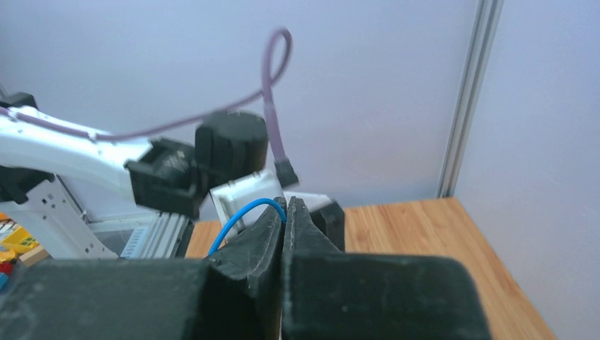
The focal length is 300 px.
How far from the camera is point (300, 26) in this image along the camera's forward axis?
60.0 cm

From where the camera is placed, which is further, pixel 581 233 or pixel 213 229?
pixel 213 229

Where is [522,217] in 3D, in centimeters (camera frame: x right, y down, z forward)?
(42.4, 9.2, 56.5)

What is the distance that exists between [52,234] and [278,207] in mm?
470

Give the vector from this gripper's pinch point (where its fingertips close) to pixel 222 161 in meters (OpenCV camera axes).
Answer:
(-0.064, -0.025, 0.138)

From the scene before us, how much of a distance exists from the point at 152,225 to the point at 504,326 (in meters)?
0.826

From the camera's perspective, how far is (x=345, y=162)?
0.786 m

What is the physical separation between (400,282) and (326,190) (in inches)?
31.91

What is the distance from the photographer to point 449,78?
0.669 metres

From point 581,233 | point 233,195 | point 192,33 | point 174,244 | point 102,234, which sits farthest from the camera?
point 102,234

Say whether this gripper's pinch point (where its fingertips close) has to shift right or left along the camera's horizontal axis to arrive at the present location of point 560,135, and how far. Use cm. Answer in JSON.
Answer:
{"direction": "right", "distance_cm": 41.4}

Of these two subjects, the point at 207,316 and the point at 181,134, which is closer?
the point at 207,316

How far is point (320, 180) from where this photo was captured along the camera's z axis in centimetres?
81.8

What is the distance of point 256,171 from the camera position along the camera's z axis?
295 mm

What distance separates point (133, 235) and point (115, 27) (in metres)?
0.506

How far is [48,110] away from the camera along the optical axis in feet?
2.243

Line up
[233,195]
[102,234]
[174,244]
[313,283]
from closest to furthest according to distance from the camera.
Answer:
[313,283] < [233,195] < [174,244] < [102,234]

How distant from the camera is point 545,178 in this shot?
501 mm

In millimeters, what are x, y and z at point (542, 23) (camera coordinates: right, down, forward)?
(390, -231, 478)

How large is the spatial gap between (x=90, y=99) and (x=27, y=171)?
0.335 metres

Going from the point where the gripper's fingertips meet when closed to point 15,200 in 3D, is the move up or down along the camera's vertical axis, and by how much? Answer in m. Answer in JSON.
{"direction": "down", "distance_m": 0.023}

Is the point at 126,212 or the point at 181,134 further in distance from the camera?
the point at 126,212

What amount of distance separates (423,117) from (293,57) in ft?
1.109

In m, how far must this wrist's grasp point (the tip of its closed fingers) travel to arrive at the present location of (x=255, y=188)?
0.074

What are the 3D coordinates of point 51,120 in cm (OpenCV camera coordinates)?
(-28.9, -5.6, 35.3)

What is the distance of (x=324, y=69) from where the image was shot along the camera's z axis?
0.650m

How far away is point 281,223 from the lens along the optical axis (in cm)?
10.6
